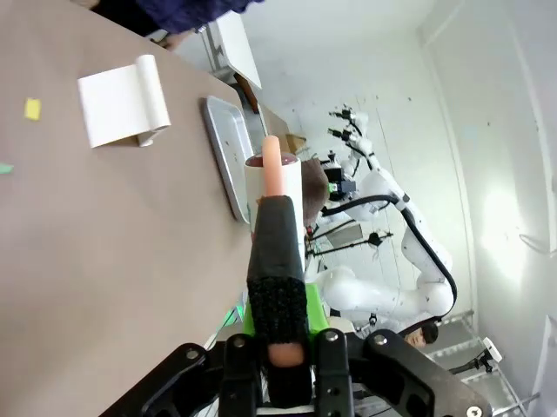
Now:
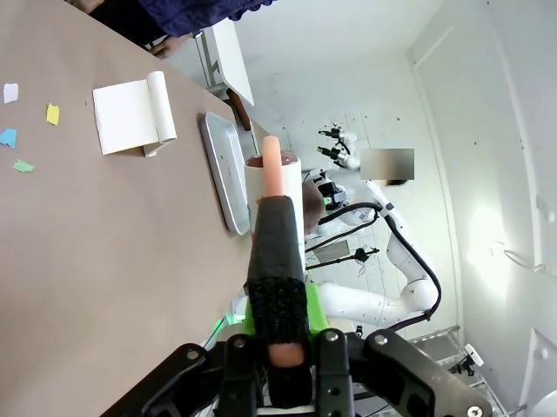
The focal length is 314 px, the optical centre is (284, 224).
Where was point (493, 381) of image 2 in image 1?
[507, 369]
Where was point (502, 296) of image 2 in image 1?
[517, 282]
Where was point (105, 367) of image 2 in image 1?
[99, 375]
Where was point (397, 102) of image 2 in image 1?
[408, 82]
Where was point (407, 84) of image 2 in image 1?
[418, 65]
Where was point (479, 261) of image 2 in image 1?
[494, 245]
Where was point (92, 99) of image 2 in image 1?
[77, 89]
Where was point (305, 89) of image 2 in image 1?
[314, 72]
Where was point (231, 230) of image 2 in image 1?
[238, 219]
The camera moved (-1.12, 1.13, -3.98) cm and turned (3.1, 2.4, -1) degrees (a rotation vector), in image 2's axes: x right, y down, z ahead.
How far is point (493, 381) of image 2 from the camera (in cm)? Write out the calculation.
Match in image 1: (507, 369)
Lens distortion: too large to triangulate
Depth by eye ~ 279.7 cm
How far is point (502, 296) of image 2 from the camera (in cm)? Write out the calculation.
Match in image 1: (517, 282)
Lens distortion: too large to triangulate
Depth by eye ~ 259.5 cm
